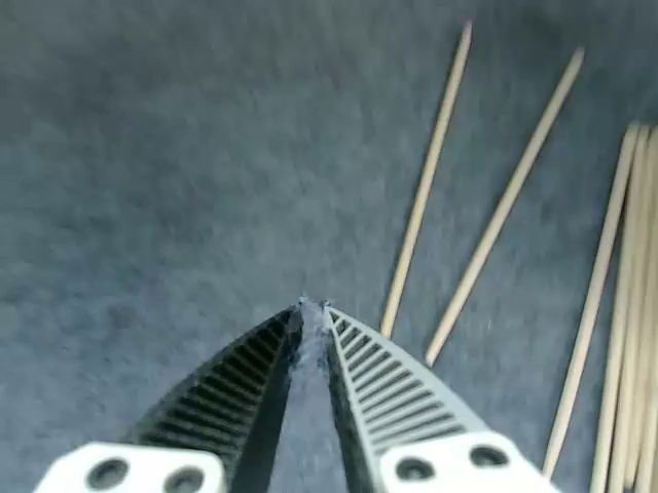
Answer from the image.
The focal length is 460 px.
point (637, 217) depth estimate: 23 cm
est. distance point (560, 318) to point (284, 447): 16 cm
point (601, 397) / point (123, 63) distance: 35 cm
estimated depth of point (602, 191): 24 cm
sensor-to-point (560, 318) distance: 23 cm
closer: point (123, 63) or point (614, 180): Point (614, 180)
measured depth of point (284, 447): 25 cm
